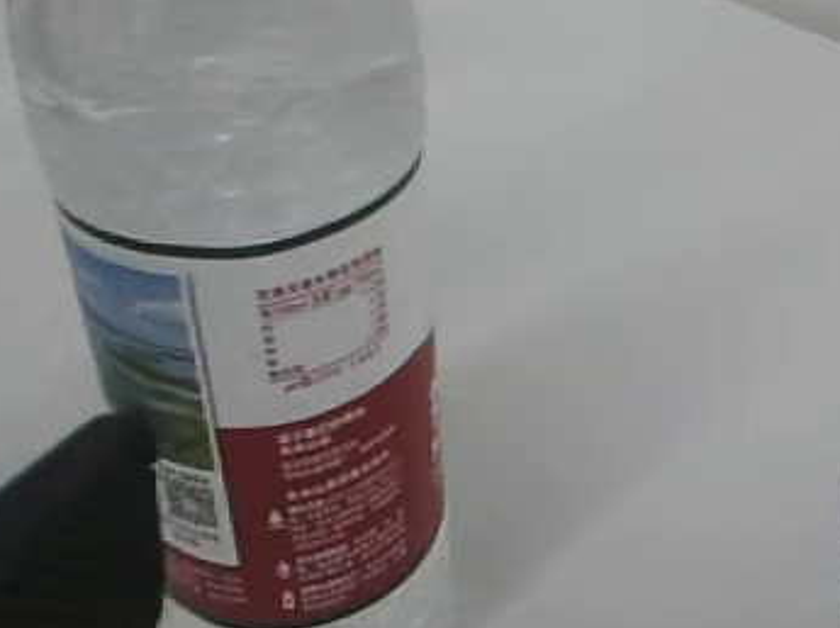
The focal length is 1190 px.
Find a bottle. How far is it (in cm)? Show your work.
Pixel: (210, 10)
Edge pixels: (62, 219), (418, 150)
Size in pixels = sqrt((418 - 62)**2 + (219 - 150)**2) = 363 px
True size ~ 5.5 cm
Depth = focal length * true size / size in pixels = 1190 * 5.5 / 363 = 18.0 cm
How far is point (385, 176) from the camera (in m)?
0.187
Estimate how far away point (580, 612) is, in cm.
27.0
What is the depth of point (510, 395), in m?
0.330
